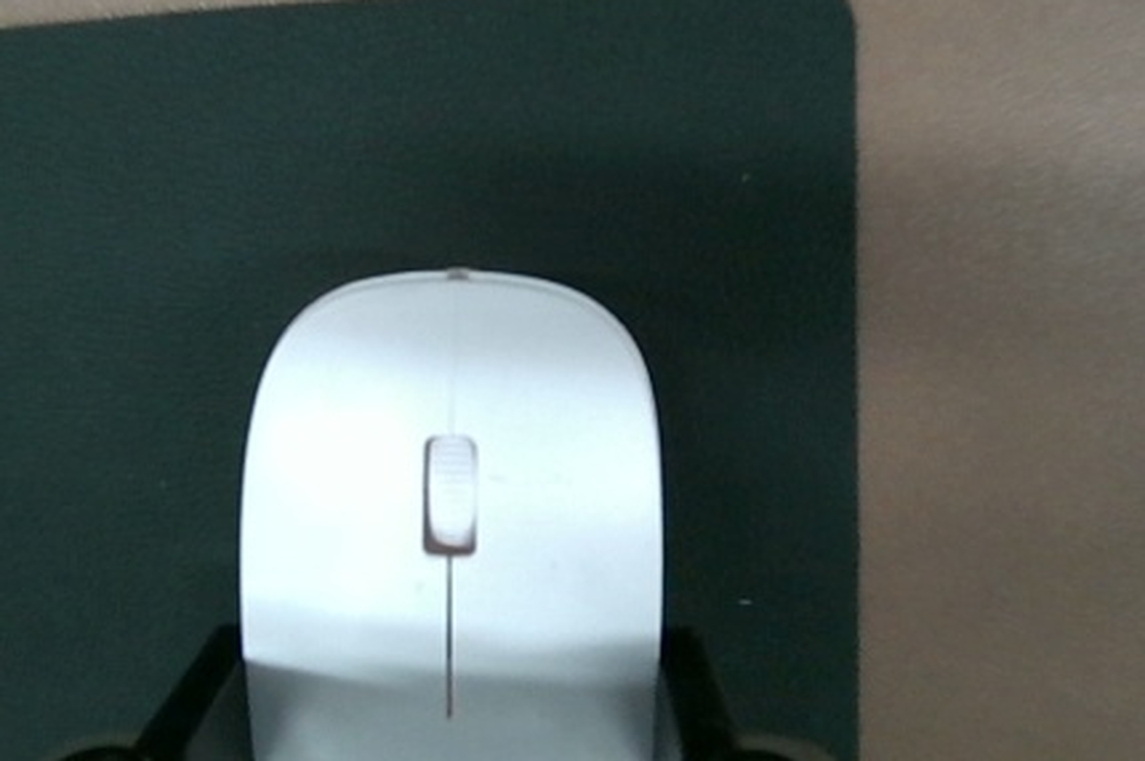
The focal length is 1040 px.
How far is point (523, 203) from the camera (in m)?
0.170
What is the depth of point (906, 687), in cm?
18.6
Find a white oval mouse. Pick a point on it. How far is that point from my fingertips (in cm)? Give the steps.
Where the fingertips would meet: at (454, 715), depth ≈ 16.4 cm
White oval mouse: at (448, 514), depth ≈ 14.3 cm
Ahead = object depth − fingertip depth = 14.3 − 16.4 = -2.1 cm
Right of the fingertips ≈ 0.1 cm
Down from the fingertips ≈ -3.6 cm
Distance = √(ahead² + right² + down²) = √((-2.1)² + 0.1² + (-3.6)²) = 4.2 cm
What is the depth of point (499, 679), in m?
0.146
